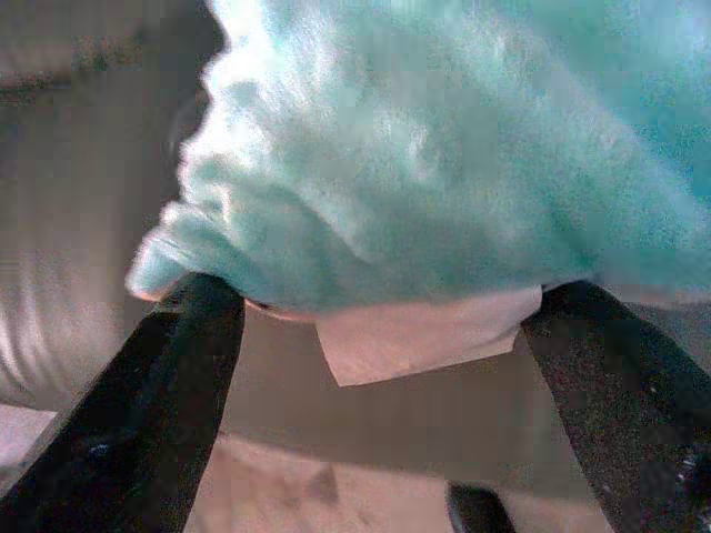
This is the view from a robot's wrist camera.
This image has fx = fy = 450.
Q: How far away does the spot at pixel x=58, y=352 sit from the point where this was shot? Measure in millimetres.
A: 251
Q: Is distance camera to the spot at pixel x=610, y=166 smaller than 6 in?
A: yes
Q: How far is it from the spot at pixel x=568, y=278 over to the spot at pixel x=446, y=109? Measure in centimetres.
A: 3.7
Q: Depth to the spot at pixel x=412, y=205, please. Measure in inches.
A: 2.8
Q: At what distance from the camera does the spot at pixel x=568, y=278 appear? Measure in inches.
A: 3.1
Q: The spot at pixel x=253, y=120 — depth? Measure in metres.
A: 0.079
